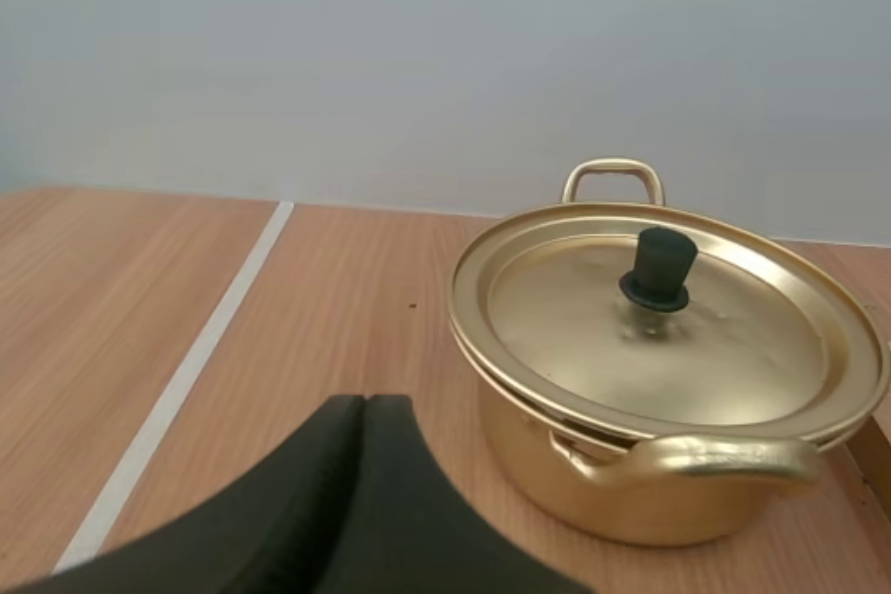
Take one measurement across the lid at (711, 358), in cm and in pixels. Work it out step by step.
True size ~ 16.7 cm
Edges: (492, 228), (839, 434)
Apparent size = sqrt((839 - 492)**2 + (434 - 228)**2) = 404 px
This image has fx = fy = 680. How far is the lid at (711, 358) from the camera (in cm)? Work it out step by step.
Depth = focal length * true size / apparent size = 680 * 16.7 / 404 = 28.1 cm
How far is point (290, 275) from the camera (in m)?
0.418
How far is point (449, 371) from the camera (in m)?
0.348
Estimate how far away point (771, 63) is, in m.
0.417
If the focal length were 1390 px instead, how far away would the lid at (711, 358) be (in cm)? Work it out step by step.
Depth = focal length * true size / apparent size = 1390 * 16.7 / 404 = 57.5 cm
